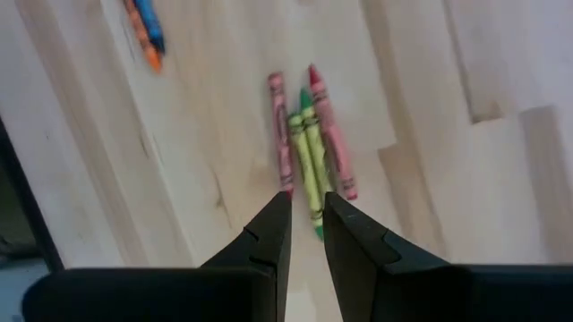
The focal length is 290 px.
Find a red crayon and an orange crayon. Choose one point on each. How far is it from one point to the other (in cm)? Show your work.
Red crayon: pixel (329, 128), depth ≈ 19.2 cm
Orange crayon: pixel (152, 55), depth ≈ 20.9 cm
Offset across the image ≈ 13.6 cm
Depth offset = 20.9 - 19.2 = 1.7 cm
Distance = √(offset across the image² + depth offset²) = √(13.6² + 1.7²) = 13.7 cm
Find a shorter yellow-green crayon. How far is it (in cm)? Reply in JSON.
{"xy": [295, 120], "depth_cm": 19.3}
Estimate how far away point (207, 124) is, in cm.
21.5
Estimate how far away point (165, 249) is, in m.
0.246
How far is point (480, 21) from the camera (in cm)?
16.4
